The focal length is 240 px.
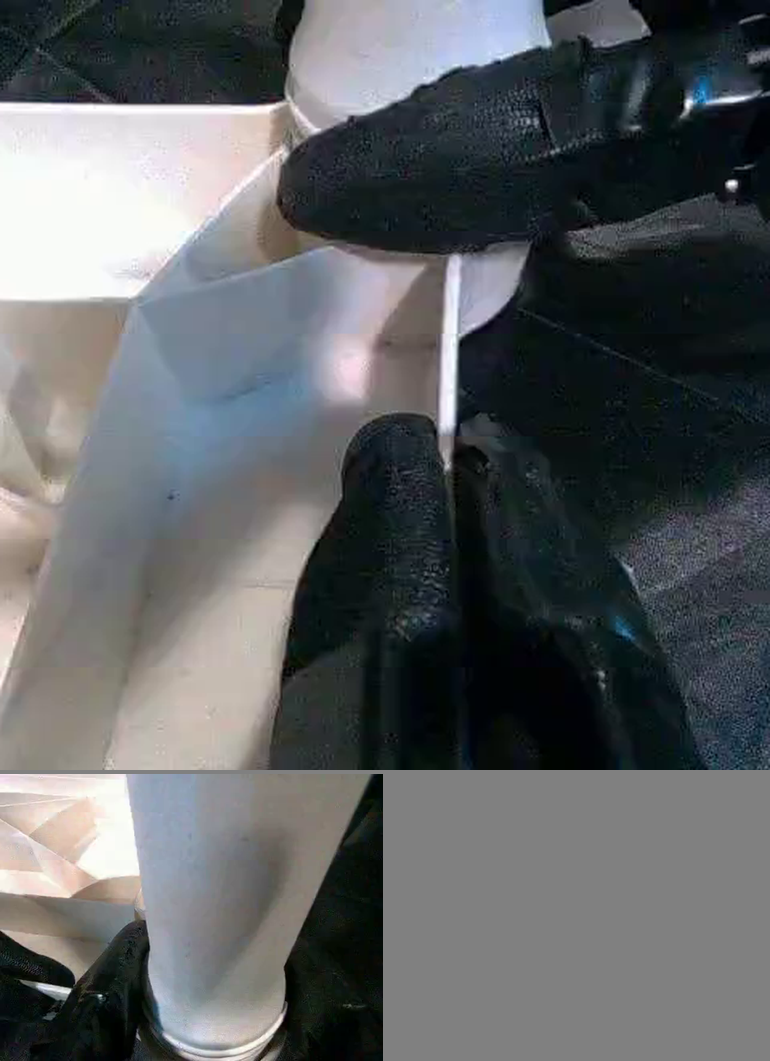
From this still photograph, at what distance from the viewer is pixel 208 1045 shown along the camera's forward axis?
77mm

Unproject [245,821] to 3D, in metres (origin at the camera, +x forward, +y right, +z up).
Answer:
(0.039, 0.009, 0.016)

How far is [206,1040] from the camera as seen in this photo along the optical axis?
0.076 metres

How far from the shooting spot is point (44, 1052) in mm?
55

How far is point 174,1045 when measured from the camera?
0.261 feet

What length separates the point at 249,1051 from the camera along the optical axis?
2.99 inches

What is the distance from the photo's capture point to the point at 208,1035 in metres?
0.075

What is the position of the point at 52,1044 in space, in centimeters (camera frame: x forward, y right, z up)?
(5.6, -3.3, -3.0)

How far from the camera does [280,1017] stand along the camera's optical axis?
77mm

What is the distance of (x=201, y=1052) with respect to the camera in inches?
3.05

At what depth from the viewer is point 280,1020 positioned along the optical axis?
0.251ft
